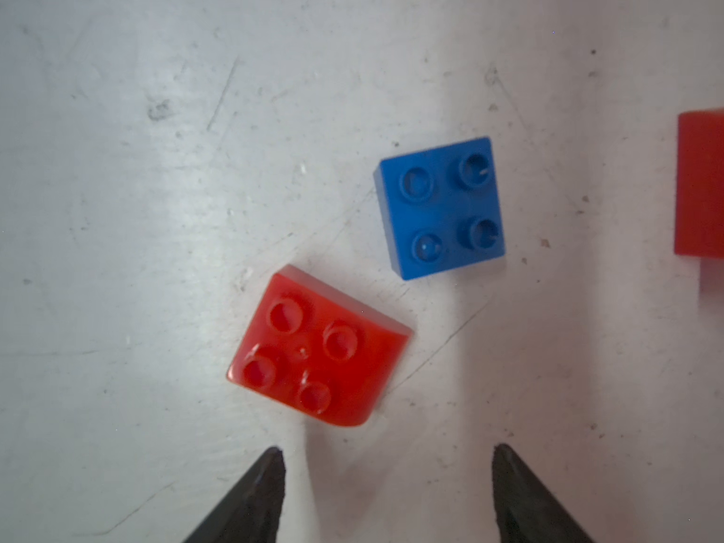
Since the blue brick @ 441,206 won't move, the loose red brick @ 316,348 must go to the right in the image to meet it.
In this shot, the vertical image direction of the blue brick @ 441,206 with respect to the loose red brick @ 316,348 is up.
